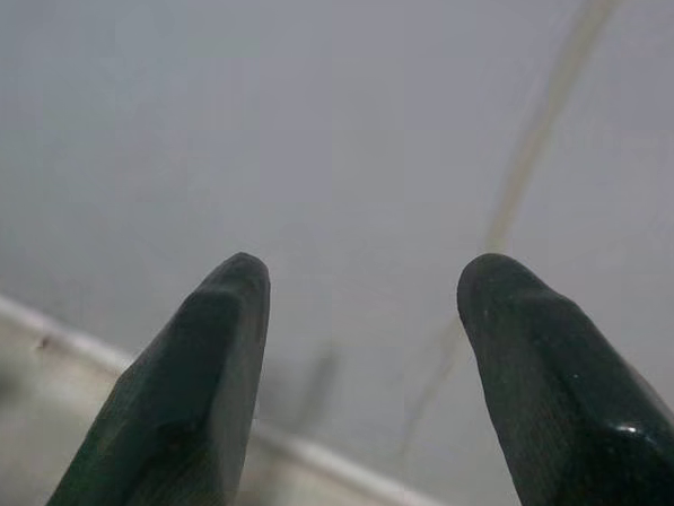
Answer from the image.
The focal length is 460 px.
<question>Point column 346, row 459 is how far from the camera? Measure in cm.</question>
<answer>62.9 centimeters</answer>
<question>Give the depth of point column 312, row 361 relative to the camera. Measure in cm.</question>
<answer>40.4 centimeters</answer>
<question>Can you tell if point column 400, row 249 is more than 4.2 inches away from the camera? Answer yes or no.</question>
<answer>yes</answer>
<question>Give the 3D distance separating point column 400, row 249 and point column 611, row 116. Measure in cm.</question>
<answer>11.3 centimeters</answer>
